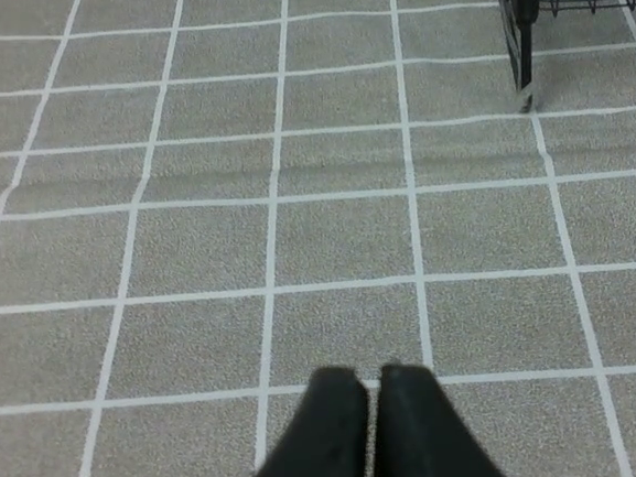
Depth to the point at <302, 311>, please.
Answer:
12.1 inches.
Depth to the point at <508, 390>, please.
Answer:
11.0 inches.
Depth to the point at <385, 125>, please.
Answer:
14.5 inches.
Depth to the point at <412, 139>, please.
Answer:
14.2 inches.
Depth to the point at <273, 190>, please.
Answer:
13.8 inches.
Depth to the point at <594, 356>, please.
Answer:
11.2 inches.
